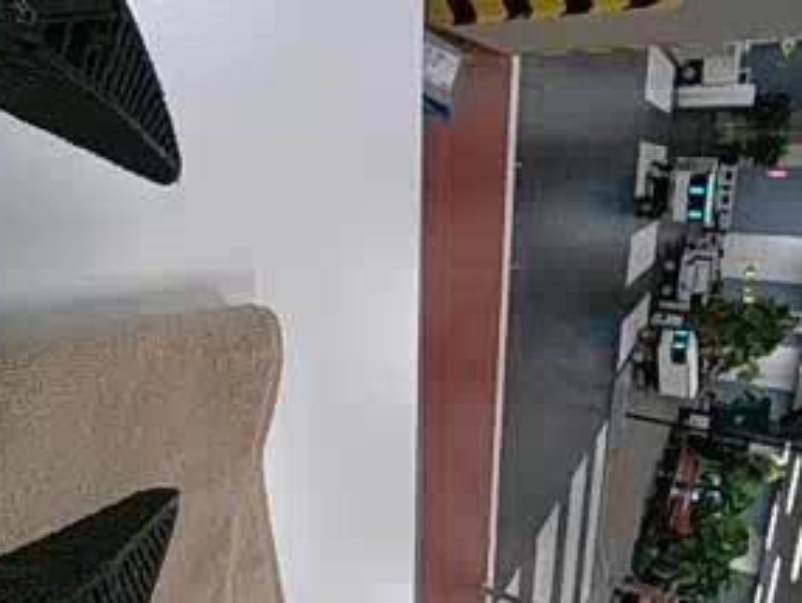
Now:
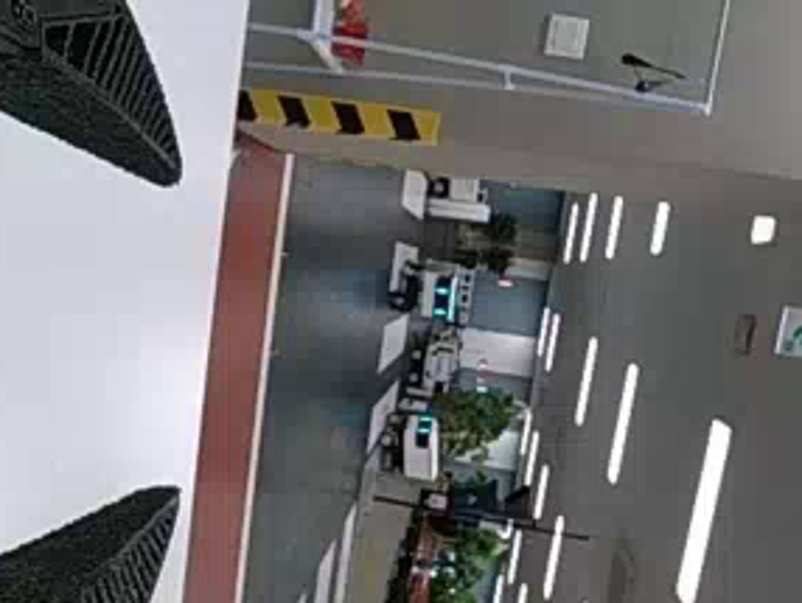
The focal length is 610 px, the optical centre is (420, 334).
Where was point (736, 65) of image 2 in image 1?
out of view
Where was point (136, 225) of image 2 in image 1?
[323, 72]
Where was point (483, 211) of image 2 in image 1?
[747, 93]
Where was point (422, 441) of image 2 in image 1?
[678, 357]
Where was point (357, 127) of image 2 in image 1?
[585, 5]
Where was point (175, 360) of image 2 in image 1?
[381, 223]
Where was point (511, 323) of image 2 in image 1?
[787, 223]
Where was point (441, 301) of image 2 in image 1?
[697, 202]
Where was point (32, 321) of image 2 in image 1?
[227, 165]
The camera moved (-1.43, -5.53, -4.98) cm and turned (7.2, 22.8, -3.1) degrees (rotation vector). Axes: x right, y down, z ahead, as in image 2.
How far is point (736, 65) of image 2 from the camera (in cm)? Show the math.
Match in image 1: out of view, so can't triangulate
Depth by eye ≈ 184.5 cm
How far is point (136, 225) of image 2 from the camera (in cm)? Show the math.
Match in image 1: (323, 72)
Lens distortion: small
Without the rotation = (323, 72) rotated by (-7.2, -22.8, 3.1) degrees = (69, 115)
Parallax in y = 115 - 225 = -110 px
Pixels from centre = 115 - 334 = -219 px
Depth = (focal length · move down - pixels from centre · move ahead) / parallax = (610 · (-5.53) - (-219) · (-4.98)) / (-110) = (-3373.3 - 1090.62) / (-110) = -4463.92 / (-110) = 40.6 cm
